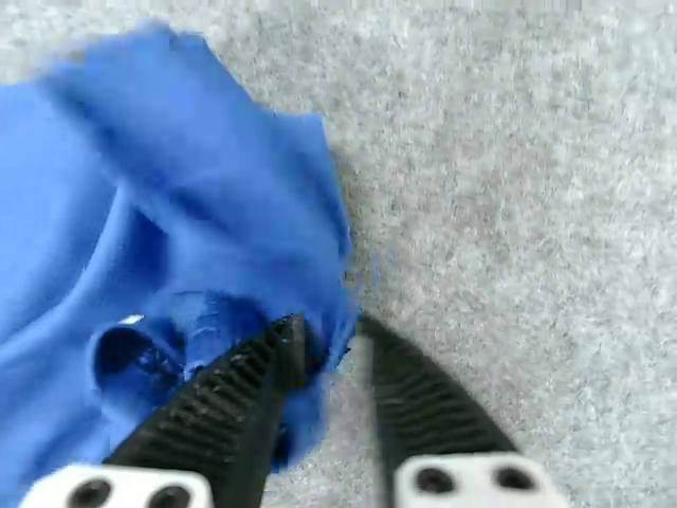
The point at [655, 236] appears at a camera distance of 20cm.
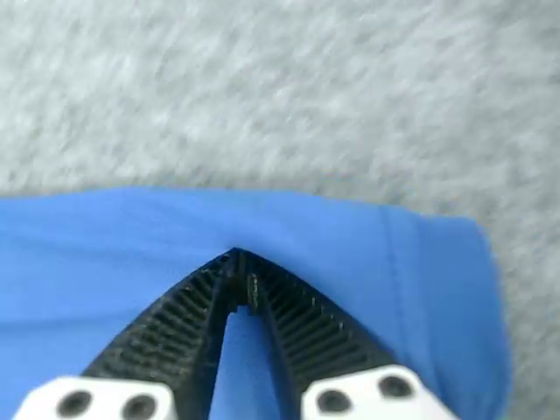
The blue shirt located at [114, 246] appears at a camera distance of 13cm.
